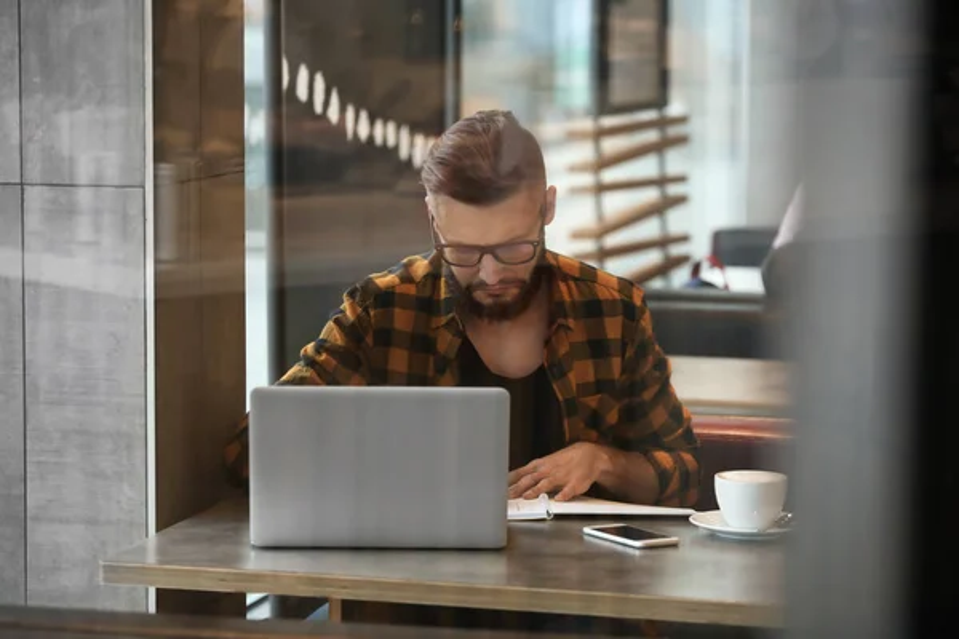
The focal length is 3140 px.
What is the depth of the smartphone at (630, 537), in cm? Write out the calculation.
Edges: (589, 525), (673, 546)
Actual size across the line of sight ≈ 11.8 cm
Size in pixels = √((673 - 589)² + (546 - 525)²) = 87 px
Depth = focal length · actual size / size in pixels = 3140 · 11.8 / 87 = 425.9 cm
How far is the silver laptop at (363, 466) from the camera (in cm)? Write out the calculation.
Edges: (249, 466), (507, 470)
Actual size across the line of sight ≈ 34.9 cm
Size in pixels = √((507 - 249)² + (470 - 466)²) = 258 px
Depth = focal length · actual size / size in pixels = 3140 · 34.9 / 258 = 424.8 cm
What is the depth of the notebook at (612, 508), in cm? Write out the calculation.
Edges: (506, 514), (692, 509)
Actual size across the line of sight ≈ 26.3 cm
Size in pixels = √((692 - 506)² + (514 - 509)²) = 186 px
Depth = focal length · actual size / size in pixels = 3140 · 26.3 / 186 = 444.0 cm
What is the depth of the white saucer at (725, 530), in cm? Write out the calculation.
Edges: (688, 520), (793, 522)
Actual size across the line of sight ≈ 14.3 cm
Size in pixels = √((793 - 688)² + (522 - 520)²) = 105 px
Depth = focal length · actual size / size in pixels = 3140 · 14.3 / 105 = 427.6 cm
